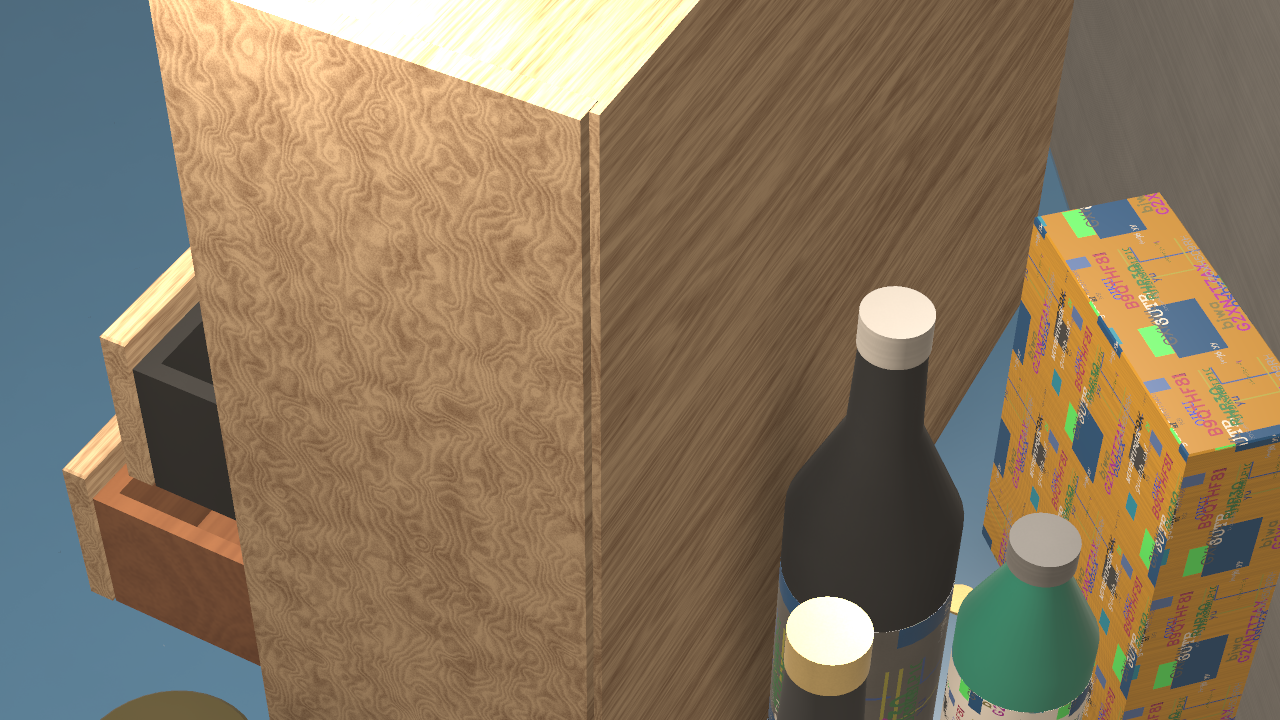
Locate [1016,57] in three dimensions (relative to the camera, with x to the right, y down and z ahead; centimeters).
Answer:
(18.3, -14.7, 114.6)

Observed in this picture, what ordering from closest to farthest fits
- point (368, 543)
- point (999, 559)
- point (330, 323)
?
1. point (330, 323)
2. point (368, 543)
3. point (999, 559)

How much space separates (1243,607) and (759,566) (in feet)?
0.732

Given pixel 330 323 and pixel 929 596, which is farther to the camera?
pixel 929 596

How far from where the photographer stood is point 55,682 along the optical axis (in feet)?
3.810

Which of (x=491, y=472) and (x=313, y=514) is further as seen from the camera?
(x=313, y=514)

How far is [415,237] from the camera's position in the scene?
0.766m

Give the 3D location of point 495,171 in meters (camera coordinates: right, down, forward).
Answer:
(-0.045, -0.058, 0.727)

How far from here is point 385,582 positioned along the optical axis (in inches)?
35.70

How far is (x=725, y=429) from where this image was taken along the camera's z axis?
92.1cm

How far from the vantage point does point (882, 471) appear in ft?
3.130

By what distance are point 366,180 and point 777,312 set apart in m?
0.226

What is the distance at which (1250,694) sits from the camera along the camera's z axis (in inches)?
71.40

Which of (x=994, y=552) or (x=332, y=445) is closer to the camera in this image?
(x=332, y=445)

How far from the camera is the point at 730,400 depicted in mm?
914

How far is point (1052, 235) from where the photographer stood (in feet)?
3.514

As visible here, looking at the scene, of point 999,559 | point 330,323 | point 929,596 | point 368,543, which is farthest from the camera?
point 999,559

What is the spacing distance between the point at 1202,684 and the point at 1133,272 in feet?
0.659

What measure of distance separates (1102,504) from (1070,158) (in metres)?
1.261

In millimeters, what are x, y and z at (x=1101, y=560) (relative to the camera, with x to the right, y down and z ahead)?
(213, 93, 1086)

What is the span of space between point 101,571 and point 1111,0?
1323 mm

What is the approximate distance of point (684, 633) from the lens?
967 millimetres

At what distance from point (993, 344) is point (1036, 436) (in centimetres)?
20.4
